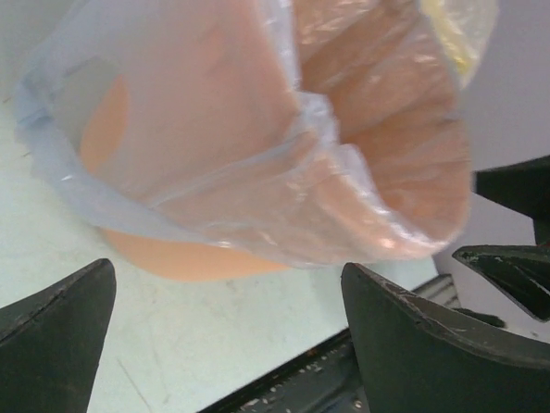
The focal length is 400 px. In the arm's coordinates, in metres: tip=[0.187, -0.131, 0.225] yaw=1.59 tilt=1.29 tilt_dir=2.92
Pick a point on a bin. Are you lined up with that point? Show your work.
Bin: pixel (192, 260)
Going straight down, the gripper lands at: (48, 317)
Offset right in the picture ≈ 0.114 m
Offset up in the picture ≈ 0.057 m
Picture right, in the arm's axes = (cos(yaw), sin(yaw)) = (cos(1.59), sin(1.59)) = (-0.019, 1.000)
Picture up, in the arm's axes = (-sin(yaw), cos(yaw)) = (-1.000, -0.019)
Move = offset right * picture right + offset up * picture up = 0.114 * (-0.019, 1.000) + 0.057 * (-1.000, -0.019) = (-0.059, 0.113) m
New position = tip + move = (0.187, -0.131) + (-0.059, 0.113) = (0.128, -0.018) m
Length of the move = sqrt((-0.059)^2 + 0.113^2) = 0.127 m
Lined up (within 0.02 m)? 0.127 >= 0.02, so no
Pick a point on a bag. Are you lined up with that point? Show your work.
Bag: pixel (206, 139)
Going straight down, the gripper lands at: (48, 317)
Offset right in the picture ≈ 0.004 m
Offset up in the picture ≈ 0.067 m
Picture right, in the arm's axes = (cos(yaw), sin(yaw)) = (cos(1.59), sin(1.59)) = (-0.019, 1.000)
Picture up, in the arm's axes = (-sin(yaw), cos(yaw)) = (-1.000, -0.019)
Move = offset right * picture right + offset up * picture up = 0.004 * (-0.019, 1.000) + 0.067 * (-1.000, -0.019) = (-0.067, 0.003) m
New position = tip + move = (0.187, -0.131) + (-0.067, 0.003) = (0.120, -0.128) m
Length of the move = sqrt((-0.067)^2 + 0.003^2) = 0.067 m
Lined up (within 0.02 m)? 0.067 >= 0.02, so no
